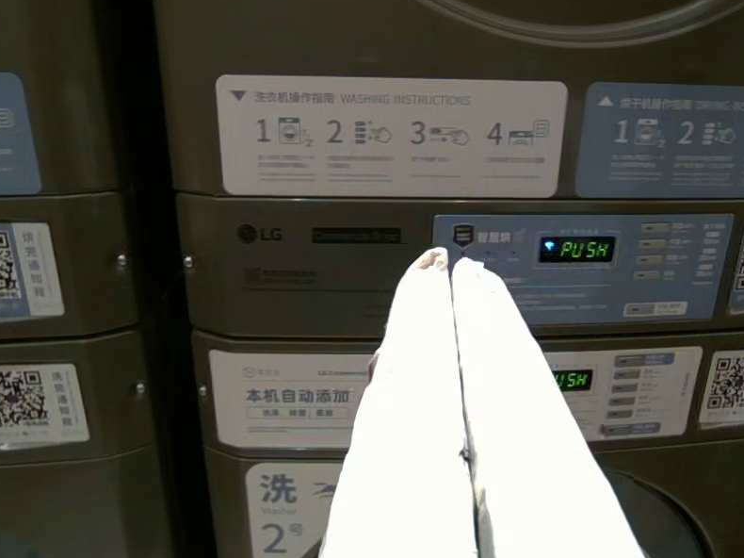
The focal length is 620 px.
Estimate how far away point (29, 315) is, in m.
0.547
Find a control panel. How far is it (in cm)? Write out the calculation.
Position in the image: (582, 269)
Edge pixels: (583, 215), (583, 325)
Span in the image = 325 − 215 = 110 px
Actual span ≈ 10.4 cm
Distance = focal length × actual span / span in the image = 620 × 10.4 / 110 = 58.6 cm
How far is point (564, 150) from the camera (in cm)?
51.5
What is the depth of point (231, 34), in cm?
46.8
